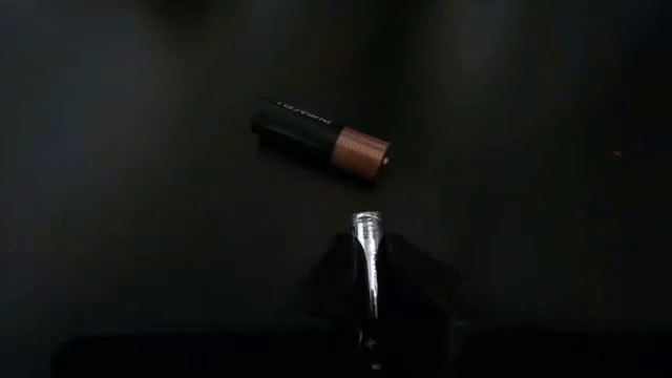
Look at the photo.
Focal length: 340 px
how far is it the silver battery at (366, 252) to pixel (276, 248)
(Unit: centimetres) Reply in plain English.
A string stretched from the silver battery at (366, 252) to pixel (276, 248) would measure 2.4cm.
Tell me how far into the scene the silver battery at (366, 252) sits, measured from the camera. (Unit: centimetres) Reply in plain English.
The camera sees the silver battery at (366, 252) at a depth of 9.3cm.
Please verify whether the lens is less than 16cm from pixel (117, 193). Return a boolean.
true
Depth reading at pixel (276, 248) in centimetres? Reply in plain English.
The z-distance from the camera to pixel (276, 248) is 8.9cm.
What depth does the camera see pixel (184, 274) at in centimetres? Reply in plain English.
Pixel (184, 274) lies at roughly 8.7cm from the camera.
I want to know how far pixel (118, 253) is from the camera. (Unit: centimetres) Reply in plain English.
The depth of pixel (118, 253) is 9.0cm.
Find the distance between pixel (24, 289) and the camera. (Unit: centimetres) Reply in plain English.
The distance from the camera to pixel (24, 289) is 8.7cm.
